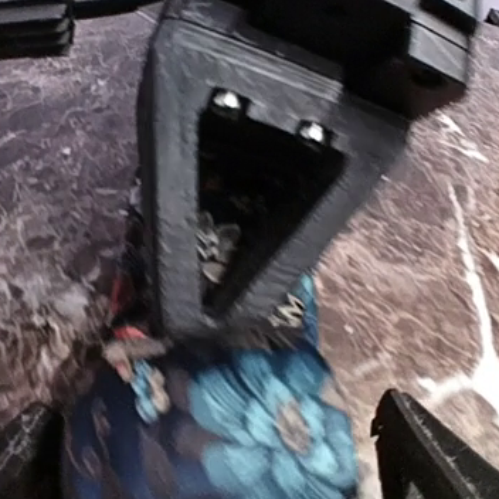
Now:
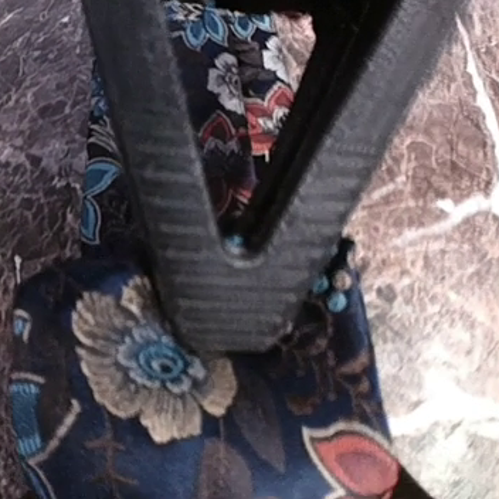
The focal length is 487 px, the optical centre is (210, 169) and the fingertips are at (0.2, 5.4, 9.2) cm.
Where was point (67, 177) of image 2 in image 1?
[46, 316]
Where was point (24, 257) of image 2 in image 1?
out of view
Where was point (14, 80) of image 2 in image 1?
[7, 203]
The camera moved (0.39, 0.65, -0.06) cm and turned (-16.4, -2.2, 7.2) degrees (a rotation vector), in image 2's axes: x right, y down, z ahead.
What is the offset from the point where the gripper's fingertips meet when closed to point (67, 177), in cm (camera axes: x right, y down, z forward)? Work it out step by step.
Same point in image 1: (46, 316)
Lens distortion: too large to triangulate
Estimated depth ≈ 14.4 cm
Right of the camera ≈ -4.4 cm
Down from the camera ≈ 0.3 cm
From the fingertips = (right, down, depth) - fingertips = (-4.4, 0.3, 14.4) - (0.2, 5.4, 9.2) = (-4.6, -5.1, 5.2) cm
Between the fingers? no
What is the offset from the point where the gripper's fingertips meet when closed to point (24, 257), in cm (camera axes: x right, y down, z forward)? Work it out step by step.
Same point in image 1: out of view, so can't triangulate
Estimated depth ≈ 12.8 cm
Right of the camera ≈ -5.2 cm
Down from the camera ≈ 2.5 cm
From the fingertips = (right, down, depth) - fingertips = (-5.2, 2.5, 12.8) - (0.2, 5.4, 9.2) = (-5.4, -2.9, 3.6) cm
Between the fingers? no
